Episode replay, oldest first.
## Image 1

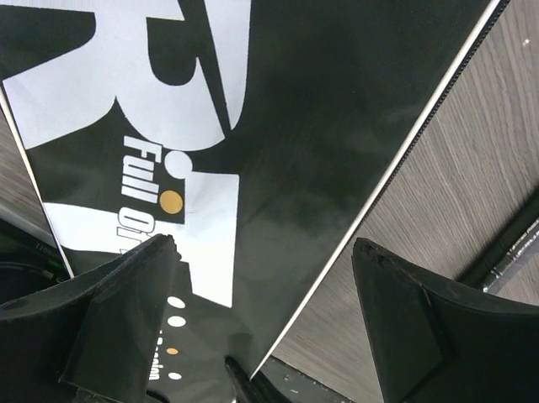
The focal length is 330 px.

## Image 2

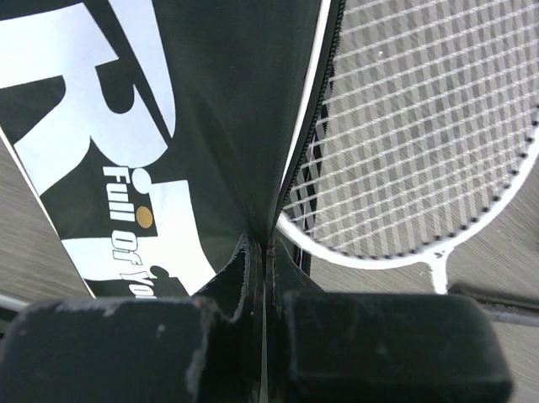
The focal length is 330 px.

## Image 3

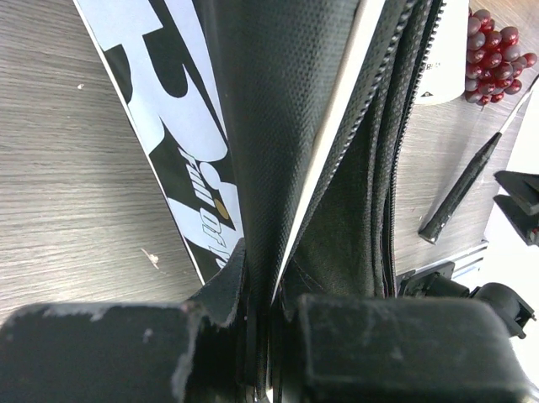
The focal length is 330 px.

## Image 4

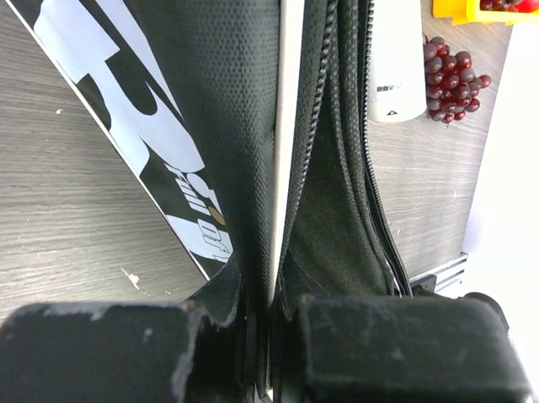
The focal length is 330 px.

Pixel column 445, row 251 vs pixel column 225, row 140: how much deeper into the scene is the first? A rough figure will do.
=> 65 centimetres
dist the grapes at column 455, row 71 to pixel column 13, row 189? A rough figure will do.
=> 51 centimetres
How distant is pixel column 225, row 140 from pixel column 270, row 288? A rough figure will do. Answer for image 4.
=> 4 centimetres
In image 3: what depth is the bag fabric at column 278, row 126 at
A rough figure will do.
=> 7 centimetres
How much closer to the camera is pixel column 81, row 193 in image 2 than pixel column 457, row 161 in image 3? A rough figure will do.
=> 36 centimetres
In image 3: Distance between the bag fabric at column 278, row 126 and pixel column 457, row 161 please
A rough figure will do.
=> 57 centimetres
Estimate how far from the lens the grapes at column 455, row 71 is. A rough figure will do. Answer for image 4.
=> 45 centimetres
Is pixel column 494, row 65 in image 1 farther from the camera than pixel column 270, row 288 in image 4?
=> yes
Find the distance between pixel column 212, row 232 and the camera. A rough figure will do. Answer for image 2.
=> 18 centimetres
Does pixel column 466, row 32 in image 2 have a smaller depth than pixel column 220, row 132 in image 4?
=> no
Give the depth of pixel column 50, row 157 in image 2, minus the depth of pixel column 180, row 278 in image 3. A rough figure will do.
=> -9 centimetres
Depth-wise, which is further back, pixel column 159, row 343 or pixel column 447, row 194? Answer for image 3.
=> pixel column 447, row 194
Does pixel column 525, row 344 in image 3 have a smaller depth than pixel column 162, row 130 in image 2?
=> no
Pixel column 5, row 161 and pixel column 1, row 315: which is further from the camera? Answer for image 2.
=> pixel column 1, row 315
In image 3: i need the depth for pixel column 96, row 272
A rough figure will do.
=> 22 centimetres
